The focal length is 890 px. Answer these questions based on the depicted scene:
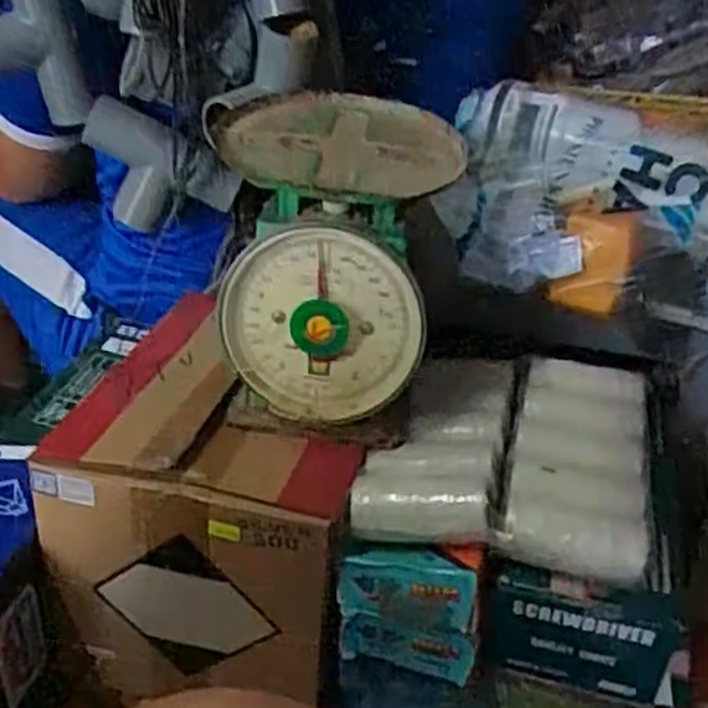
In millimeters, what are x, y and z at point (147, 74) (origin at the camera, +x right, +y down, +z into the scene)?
(-152, -206, 660)

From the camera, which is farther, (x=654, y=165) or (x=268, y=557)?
(x=654, y=165)

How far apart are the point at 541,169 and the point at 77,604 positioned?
1.683ft

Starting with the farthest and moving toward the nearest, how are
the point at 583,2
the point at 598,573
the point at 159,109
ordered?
the point at 583,2
the point at 159,109
the point at 598,573

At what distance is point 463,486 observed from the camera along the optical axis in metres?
0.577

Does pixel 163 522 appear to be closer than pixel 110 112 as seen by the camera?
Yes

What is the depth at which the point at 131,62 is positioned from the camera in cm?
65.7

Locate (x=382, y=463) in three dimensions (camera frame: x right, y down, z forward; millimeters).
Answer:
(20, 75, 611)

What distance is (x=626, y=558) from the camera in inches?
21.78

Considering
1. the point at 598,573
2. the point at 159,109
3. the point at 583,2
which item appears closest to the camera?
the point at 598,573

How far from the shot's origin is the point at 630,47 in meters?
0.969

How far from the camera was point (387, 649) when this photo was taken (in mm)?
596

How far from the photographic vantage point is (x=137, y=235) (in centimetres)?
84.3

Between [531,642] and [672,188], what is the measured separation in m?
0.396

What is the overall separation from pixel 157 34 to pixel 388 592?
422 millimetres

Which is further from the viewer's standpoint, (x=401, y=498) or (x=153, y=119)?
(x=153, y=119)

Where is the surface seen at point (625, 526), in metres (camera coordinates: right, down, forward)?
(0.173, 0.110, 0.563)

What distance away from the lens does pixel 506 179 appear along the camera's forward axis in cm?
76.6

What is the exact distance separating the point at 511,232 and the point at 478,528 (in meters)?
0.287

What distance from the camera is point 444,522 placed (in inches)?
22.62

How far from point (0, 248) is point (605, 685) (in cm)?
78.2

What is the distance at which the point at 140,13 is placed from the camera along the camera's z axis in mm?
634

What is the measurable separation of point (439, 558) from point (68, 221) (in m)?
0.594
